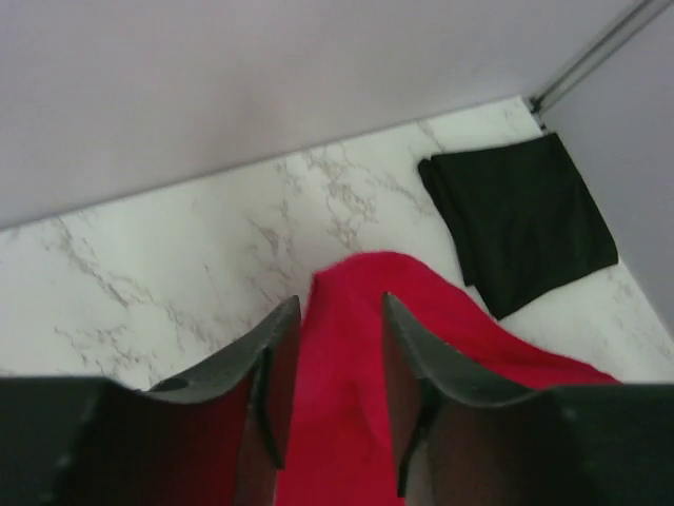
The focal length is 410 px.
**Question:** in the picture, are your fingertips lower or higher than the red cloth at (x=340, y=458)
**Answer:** higher

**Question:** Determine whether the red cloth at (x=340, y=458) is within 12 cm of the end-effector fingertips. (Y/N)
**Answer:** N

